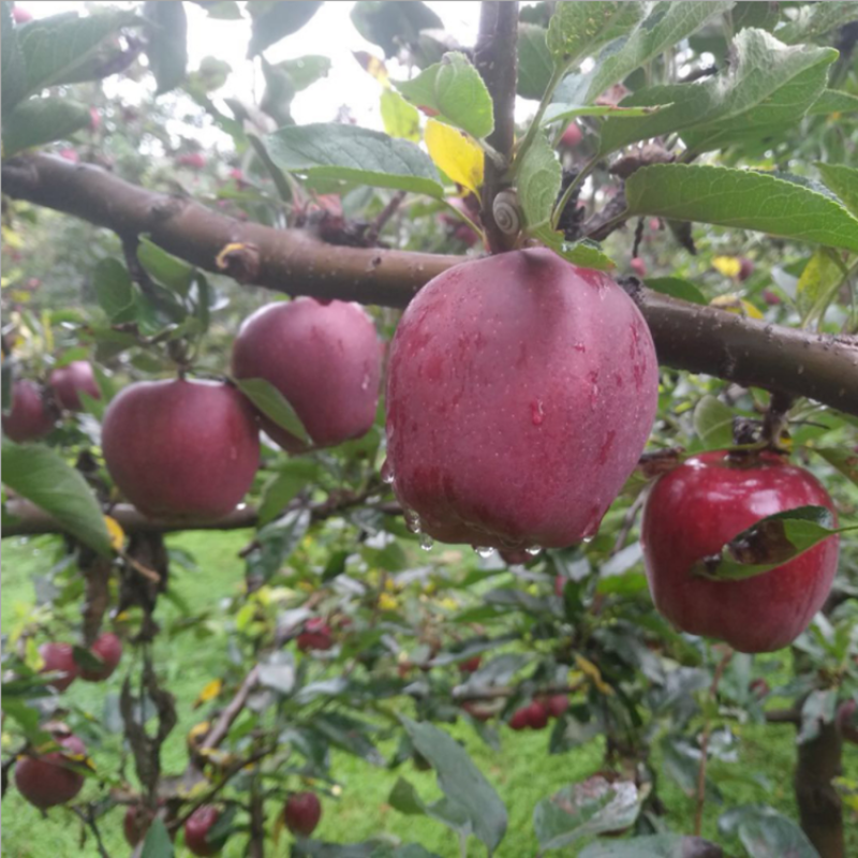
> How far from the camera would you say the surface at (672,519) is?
~45.4 centimetres
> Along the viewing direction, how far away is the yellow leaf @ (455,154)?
~34.9 centimetres
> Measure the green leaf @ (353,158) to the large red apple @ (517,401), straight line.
~9.1 centimetres
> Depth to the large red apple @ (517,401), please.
~33.3 centimetres
